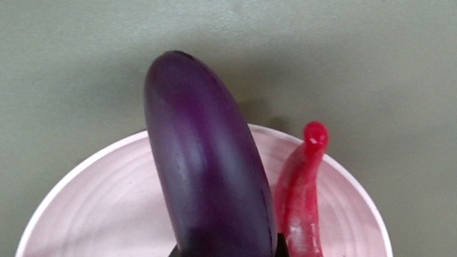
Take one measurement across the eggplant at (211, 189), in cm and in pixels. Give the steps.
Real size ≈ 3.4 cm
Opposite edges: (165, 199), (266, 178)
Size in the image = √((266 − 165)² + (199 − 178)²) = 103 px
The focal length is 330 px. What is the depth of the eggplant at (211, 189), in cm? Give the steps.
Distance = focal length × real size / size in the image = 330 × 3.4 / 103 = 10.9 cm
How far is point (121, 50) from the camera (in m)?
0.165
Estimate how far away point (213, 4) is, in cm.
16.5
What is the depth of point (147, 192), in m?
0.173
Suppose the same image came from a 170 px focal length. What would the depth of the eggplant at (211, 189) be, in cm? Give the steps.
Distance = focal length × real size / size in the image = 170 × 3.4 / 103 = 5.6 cm
